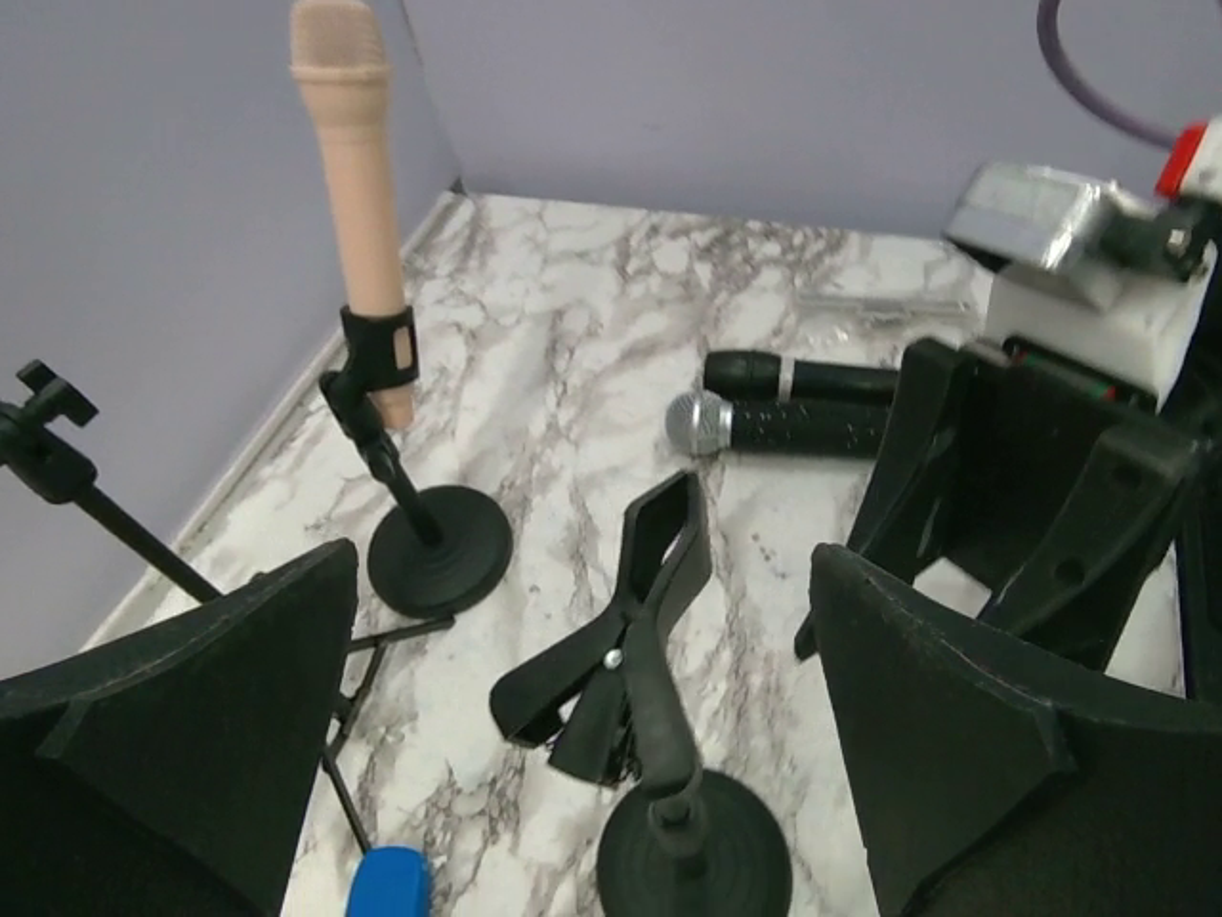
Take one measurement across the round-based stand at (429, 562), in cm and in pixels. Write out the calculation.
Real size ≈ 10.9 cm
Edge pixels: (388, 604), (492, 500)
Apparent size = √((492 - 388)² + (604 - 500)²) = 147 px
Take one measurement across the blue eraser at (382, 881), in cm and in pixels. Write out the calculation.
Real size ≈ 4.4 cm
Edge pixels: (354, 881), (430, 881)
Apparent size = 430 - 354 = 76 px
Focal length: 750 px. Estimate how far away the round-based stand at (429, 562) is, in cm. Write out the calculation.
Distance = focal length × real size / apparent size = 750 × 10.9 / 147 = 55.6 cm
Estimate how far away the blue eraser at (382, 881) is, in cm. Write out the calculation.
Distance = focal length × real size / apparent size = 750 × 4.4 / 76 = 43.4 cm
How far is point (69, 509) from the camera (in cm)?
54.5
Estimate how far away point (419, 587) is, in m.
0.545
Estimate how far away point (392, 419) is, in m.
0.471
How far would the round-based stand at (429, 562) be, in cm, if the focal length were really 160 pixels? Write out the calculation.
Distance = focal length × real size / apparent size = 160 × 10.9 / 147 = 11.9 cm
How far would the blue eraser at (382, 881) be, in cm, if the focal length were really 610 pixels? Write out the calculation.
Distance = focal length × real size / apparent size = 610 × 4.4 / 76 = 35.3 cm
